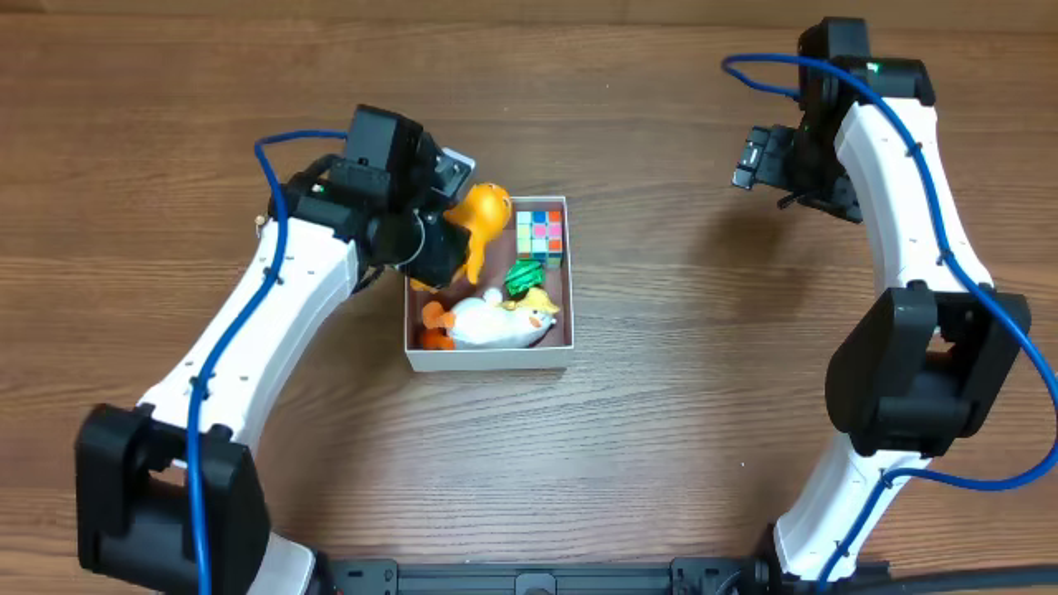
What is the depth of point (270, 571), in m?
0.59
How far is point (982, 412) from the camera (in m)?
0.52
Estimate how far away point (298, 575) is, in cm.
65.4
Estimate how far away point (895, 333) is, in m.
0.49
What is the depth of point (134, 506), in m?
0.45
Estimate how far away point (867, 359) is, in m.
0.52
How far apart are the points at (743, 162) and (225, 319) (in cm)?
56.4
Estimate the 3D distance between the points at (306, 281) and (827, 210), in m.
0.55
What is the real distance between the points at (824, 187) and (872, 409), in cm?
31.8
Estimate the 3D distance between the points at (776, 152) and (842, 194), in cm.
7.9
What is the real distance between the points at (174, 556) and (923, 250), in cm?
51.2
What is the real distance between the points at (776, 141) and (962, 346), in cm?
32.5
